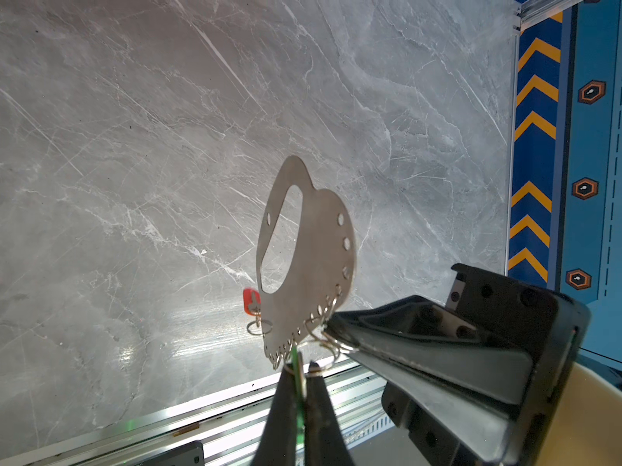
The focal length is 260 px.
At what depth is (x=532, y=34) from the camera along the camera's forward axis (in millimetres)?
678

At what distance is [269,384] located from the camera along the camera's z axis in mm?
431

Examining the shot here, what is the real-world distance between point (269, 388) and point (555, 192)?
30.82 inches

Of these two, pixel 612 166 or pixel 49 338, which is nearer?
pixel 49 338

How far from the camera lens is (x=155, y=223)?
0.327 metres

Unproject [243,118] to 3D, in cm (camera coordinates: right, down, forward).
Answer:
(-9.7, -15.2, 36.4)

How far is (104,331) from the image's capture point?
1.026ft

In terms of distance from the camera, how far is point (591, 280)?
62.5 centimetres

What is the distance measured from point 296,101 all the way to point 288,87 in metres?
0.021

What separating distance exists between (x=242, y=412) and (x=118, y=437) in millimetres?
163

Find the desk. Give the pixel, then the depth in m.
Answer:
(99,161), 0.295 m

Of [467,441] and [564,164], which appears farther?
[564,164]

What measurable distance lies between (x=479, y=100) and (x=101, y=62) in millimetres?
690

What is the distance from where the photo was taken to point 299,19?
38.8 cm

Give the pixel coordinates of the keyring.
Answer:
[313,249]

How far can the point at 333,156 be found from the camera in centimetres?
43.5

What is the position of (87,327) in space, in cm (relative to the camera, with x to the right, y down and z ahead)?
(-26.8, 10.5, 30.5)

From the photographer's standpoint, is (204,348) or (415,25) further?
(415,25)

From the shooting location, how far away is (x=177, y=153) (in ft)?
1.086
